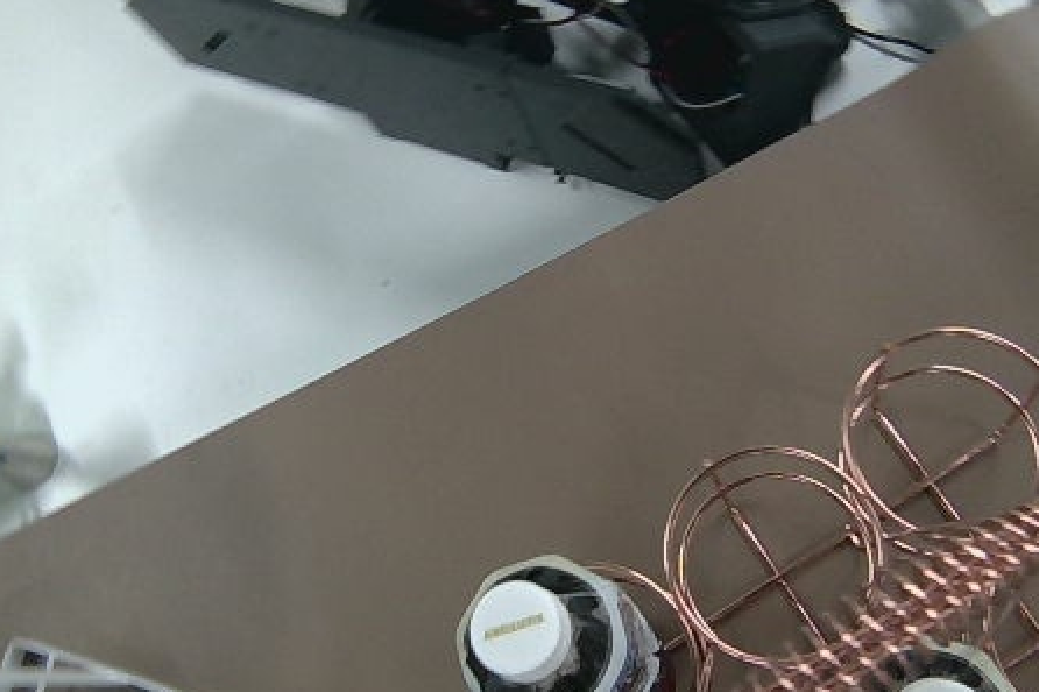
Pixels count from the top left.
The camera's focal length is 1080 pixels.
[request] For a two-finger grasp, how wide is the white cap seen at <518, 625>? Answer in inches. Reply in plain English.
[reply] Width-wise, the white cap seen at <518, 625> comes in at 1.3 inches.
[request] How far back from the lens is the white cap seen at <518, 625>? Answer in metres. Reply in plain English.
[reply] The distance from the camera to the white cap seen at <518, 625> is 0.337 metres.
